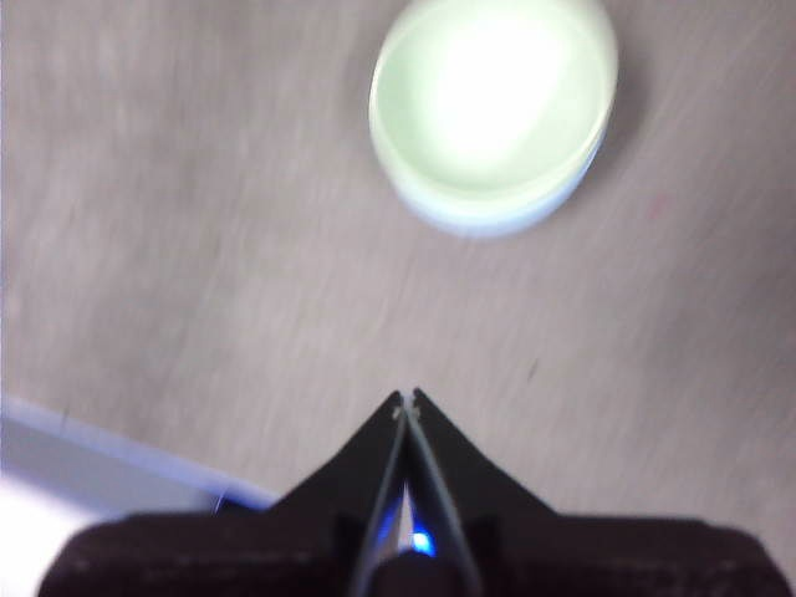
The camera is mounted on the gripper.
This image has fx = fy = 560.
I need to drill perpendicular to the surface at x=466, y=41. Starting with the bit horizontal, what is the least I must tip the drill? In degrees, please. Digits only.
8
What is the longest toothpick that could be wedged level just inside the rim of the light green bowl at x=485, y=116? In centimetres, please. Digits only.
13
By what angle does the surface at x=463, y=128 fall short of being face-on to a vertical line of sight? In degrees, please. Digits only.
12
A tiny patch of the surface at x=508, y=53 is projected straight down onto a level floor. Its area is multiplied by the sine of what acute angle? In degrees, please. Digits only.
16
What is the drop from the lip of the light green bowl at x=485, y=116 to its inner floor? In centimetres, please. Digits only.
8
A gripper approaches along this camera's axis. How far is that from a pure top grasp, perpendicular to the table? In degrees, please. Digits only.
17
